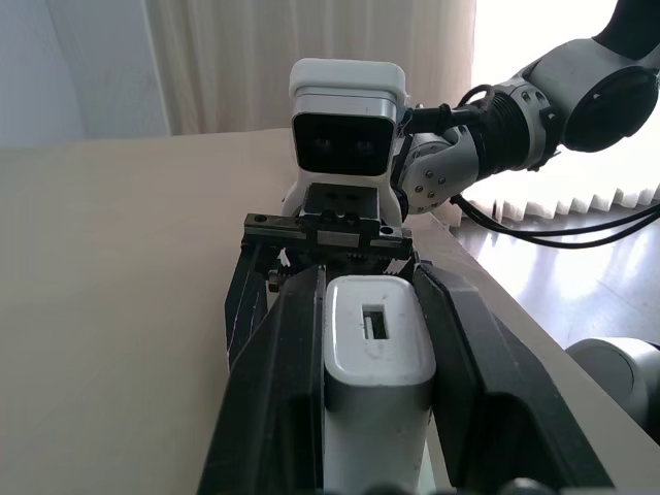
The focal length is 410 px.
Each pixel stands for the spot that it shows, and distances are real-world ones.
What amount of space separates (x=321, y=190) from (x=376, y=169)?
0.027 meters

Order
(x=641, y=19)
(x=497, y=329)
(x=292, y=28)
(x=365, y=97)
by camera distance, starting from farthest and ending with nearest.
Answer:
(x=292, y=28) → (x=641, y=19) → (x=365, y=97) → (x=497, y=329)

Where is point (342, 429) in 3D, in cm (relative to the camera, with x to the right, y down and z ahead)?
(0.3, 3.4, 7.6)

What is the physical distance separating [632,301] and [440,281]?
157.2 cm

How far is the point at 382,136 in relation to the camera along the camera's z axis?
16.1 cm

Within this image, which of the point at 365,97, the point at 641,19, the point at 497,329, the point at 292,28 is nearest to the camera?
the point at 497,329

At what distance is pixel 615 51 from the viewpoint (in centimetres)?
26.5

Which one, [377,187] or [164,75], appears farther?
[164,75]

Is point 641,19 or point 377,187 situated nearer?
point 377,187

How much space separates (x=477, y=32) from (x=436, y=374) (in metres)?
1.420

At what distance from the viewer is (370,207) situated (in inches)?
7.21

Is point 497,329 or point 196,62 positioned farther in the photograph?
point 196,62

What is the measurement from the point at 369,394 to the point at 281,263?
11.9 centimetres

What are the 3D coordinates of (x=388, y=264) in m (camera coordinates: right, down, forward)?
(0.029, 0.008, 0.200)

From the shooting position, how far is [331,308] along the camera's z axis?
0.284 feet

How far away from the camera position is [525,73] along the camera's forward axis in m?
0.295

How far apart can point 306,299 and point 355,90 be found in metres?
0.104

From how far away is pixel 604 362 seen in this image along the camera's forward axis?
1.007ft

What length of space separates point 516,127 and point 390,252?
0.155 m

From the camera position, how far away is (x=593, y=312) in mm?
1271

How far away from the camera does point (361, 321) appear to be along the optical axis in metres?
0.083

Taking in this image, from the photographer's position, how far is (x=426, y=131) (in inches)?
8.52

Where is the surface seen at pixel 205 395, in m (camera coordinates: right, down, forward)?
(-0.054, 0.064, 0.174)
